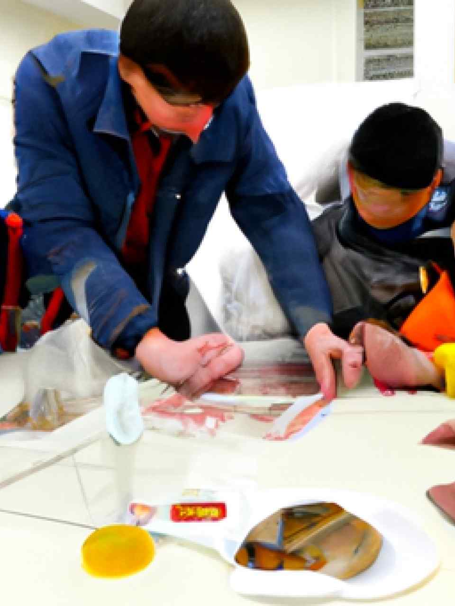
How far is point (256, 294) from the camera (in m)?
1.023
